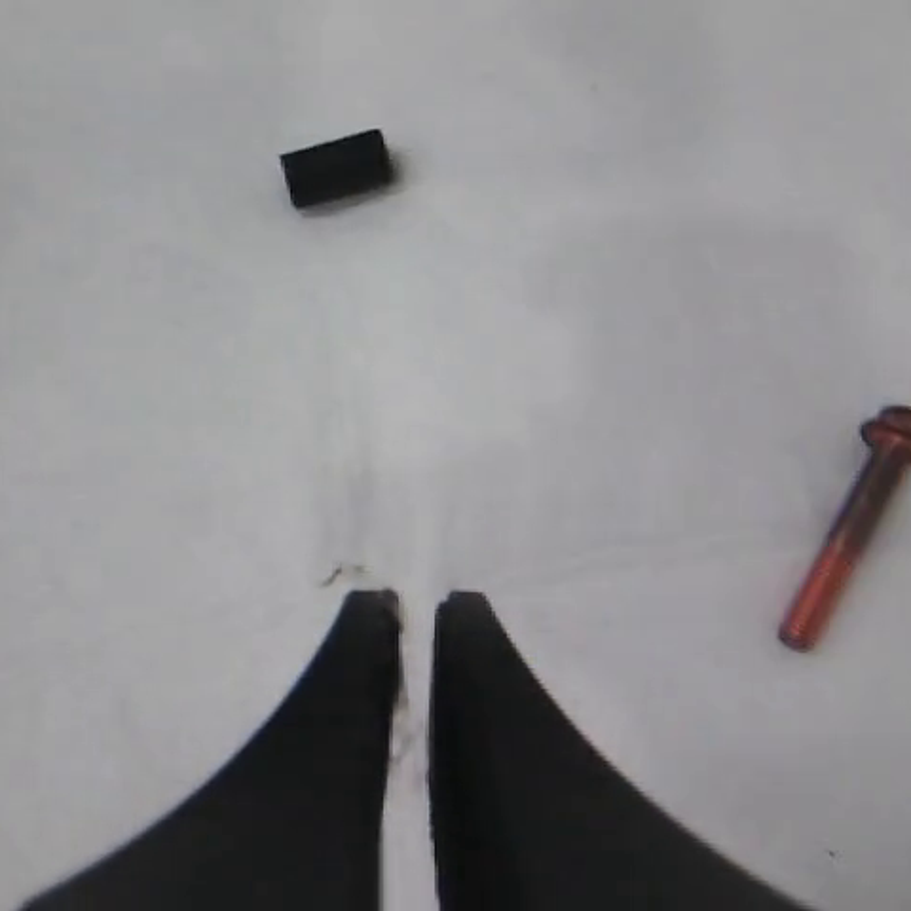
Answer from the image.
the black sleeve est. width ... 1.8 cm
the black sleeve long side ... 3.5 cm
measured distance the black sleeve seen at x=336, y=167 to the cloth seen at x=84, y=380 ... 10.3 cm
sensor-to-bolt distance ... 25.4 cm
